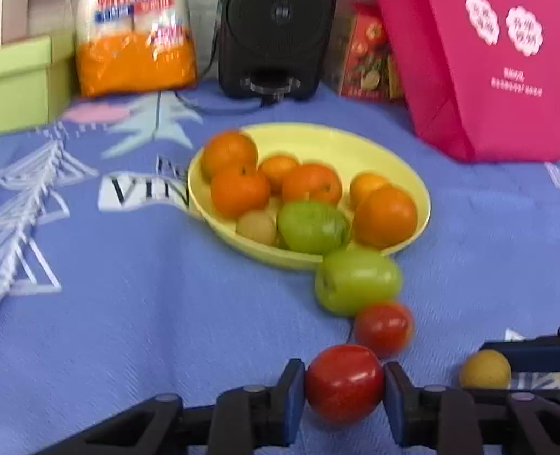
**What's the camera depth reading for the red fruit at (344,383)? I need it in cm. Answer in JSON.**
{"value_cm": 12.6}

**Give me the depth of the spot at (375,116). I need it in cm. Answer in JSON.**
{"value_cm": 45.3}

**how far is it the red fruit at (344,383) to the spot at (542,242)
I need it in cm. Answer in JSON.**
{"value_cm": 28.2}

**Which is nearer to the camera, would you say: the spot at (329,433) or the spot at (301,220)? Answer in JSON.**
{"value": "spot at (329,433)"}

**If I'm looking through this camera, how far away is the spot at (173,72)? I need it in cm. Answer in JSON.**
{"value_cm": 44.1}

**the depth at the spot at (542,242)? I need it in cm. Answer in JSON.**
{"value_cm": 30.5}

